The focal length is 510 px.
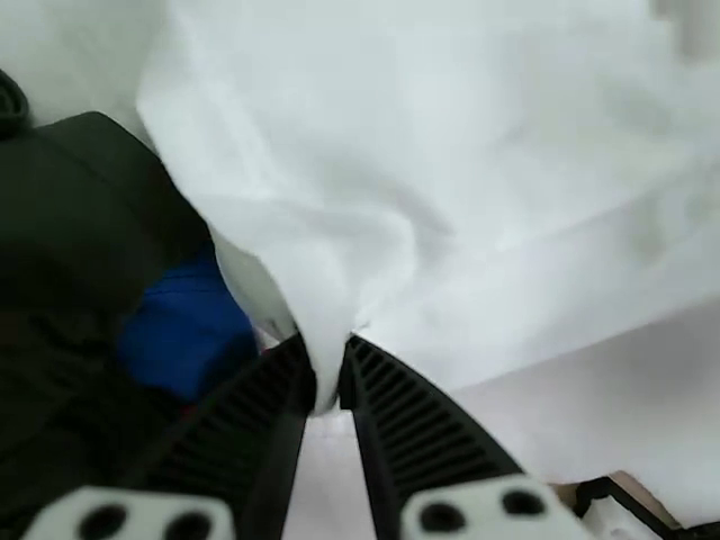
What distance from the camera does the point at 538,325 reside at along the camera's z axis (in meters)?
0.198

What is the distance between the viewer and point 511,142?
0.567ft

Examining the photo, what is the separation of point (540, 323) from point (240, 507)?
0.150 metres

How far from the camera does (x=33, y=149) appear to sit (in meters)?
0.154

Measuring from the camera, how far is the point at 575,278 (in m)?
0.192

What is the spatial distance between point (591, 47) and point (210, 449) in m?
0.163

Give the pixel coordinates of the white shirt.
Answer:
[450, 170]

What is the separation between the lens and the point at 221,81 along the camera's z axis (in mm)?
160

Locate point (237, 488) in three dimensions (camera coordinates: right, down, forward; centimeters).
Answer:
(-1.9, 3.5, 8.1)

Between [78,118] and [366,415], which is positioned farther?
[78,118]

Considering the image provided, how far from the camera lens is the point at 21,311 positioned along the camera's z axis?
165 mm

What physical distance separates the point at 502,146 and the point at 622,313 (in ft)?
0.275

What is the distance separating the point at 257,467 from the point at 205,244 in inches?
4.58

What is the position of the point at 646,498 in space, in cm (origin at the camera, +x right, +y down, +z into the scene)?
(14.5, 11.6, 25.7)

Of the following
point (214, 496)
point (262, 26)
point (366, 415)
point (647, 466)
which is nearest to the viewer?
point (214, 496)

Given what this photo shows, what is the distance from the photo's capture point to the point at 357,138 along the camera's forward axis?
165 mm

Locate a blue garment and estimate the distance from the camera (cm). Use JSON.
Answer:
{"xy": [180, 333], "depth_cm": 19.3}

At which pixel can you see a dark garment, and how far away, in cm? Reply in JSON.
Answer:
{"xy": [80, 191], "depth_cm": 16.0}

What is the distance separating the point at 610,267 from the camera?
7.49 inches

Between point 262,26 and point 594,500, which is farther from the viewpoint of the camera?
point 594,500
